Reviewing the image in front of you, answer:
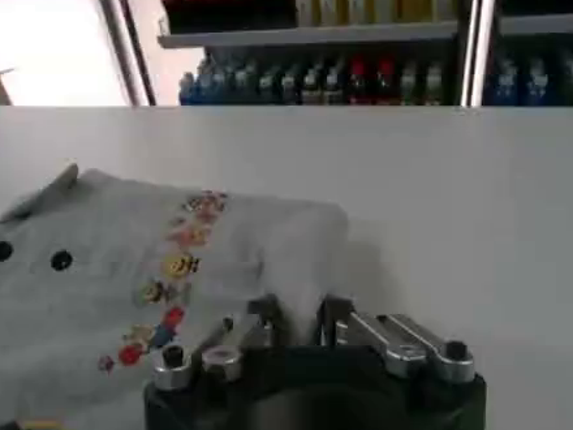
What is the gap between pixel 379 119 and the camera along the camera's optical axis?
488 millimetres

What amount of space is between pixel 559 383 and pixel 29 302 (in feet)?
1.003

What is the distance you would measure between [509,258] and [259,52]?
4.489 ft

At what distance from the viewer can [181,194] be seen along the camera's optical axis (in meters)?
0.326

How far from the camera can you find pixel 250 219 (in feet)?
0.945

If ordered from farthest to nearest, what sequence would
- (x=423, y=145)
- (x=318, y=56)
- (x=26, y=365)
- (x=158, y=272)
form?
(x=318, y=56), (x=423, y=145), (x=158, y=272), (x=26, y=365)

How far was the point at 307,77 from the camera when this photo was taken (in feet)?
4.325

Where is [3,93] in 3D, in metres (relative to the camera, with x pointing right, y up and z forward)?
(-1.646, 0.706, 2.501)

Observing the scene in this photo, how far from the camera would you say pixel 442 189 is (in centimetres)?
35.5

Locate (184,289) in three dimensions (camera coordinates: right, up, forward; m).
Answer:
(-0.061, -0.045, 0.260)

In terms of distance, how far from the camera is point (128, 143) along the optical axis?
0.510 metres

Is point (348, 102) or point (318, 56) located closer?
point (348, 102)

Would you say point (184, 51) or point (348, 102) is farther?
point (184, 51)

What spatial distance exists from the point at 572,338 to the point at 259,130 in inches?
14.41

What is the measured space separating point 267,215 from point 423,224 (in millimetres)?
120

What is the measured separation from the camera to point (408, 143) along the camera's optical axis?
428 millimetres

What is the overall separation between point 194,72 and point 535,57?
1.465 meters

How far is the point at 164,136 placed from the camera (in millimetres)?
517

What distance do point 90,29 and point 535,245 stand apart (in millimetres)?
2411

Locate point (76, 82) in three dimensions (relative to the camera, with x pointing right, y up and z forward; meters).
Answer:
(-1.167, 0.732, 2.392)

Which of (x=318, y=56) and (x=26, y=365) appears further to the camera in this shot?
(x=318, y=56)

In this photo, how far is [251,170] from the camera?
1.382 ft

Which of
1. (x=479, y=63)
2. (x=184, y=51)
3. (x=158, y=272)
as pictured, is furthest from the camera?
(x=184, y=51)
